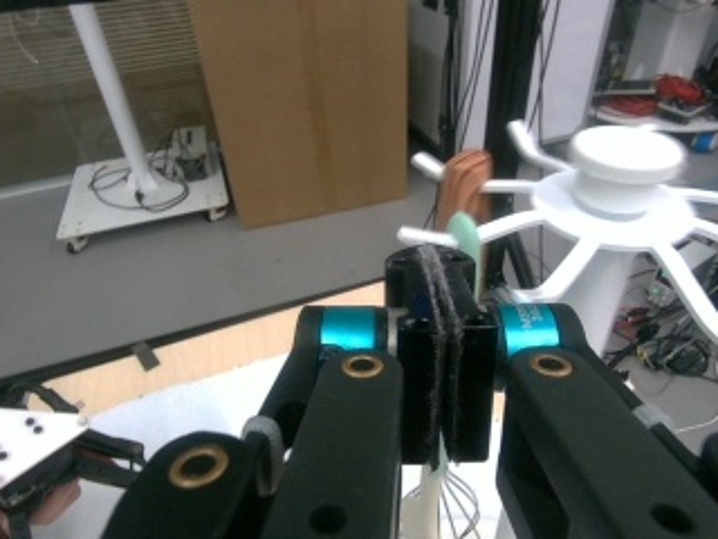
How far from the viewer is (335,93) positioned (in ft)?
5.865

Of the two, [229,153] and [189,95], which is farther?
[189,95]

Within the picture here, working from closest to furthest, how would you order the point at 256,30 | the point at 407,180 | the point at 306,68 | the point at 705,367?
the point at 705,367 < the point at 256,30 < the point at 306,68 < the point at 407,180

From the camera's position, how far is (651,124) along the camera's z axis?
7.525 feet

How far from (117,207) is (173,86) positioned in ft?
2.050

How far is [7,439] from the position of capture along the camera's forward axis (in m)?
0.306

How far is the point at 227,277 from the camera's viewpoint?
69.92 inches

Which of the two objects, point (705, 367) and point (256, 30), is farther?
point (256, 30)

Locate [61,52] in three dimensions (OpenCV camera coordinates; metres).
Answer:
(-1.264, -0.923, 2.102)

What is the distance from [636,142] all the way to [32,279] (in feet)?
7.080

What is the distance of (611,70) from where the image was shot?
259.3 cm

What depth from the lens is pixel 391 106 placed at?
188.4cm

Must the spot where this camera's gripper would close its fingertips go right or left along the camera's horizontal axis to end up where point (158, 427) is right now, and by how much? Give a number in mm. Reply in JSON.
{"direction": "left", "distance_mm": 245}

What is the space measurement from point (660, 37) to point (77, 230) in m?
2.874

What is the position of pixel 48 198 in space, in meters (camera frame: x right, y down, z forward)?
(-1.462, -0.334, 2.333)

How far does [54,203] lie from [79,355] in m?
1.094

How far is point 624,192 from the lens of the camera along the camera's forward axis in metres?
0.118

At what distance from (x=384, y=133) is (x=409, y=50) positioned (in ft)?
1.738

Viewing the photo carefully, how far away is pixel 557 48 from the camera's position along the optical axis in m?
2.029

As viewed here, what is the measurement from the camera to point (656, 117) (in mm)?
2322

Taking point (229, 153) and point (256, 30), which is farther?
point (229, 153)

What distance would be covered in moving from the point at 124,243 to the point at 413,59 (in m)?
1.474

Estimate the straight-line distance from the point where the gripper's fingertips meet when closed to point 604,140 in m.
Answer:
0.064

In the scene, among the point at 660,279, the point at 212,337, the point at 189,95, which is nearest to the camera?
the point at 212,337

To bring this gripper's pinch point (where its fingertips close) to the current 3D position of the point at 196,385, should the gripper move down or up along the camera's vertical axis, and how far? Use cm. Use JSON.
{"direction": "down", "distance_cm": 13.8}

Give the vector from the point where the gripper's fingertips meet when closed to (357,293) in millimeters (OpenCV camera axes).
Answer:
(-14, 30, 643)

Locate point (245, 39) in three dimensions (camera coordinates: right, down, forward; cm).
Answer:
(-36.9, -75.3, 160.1)
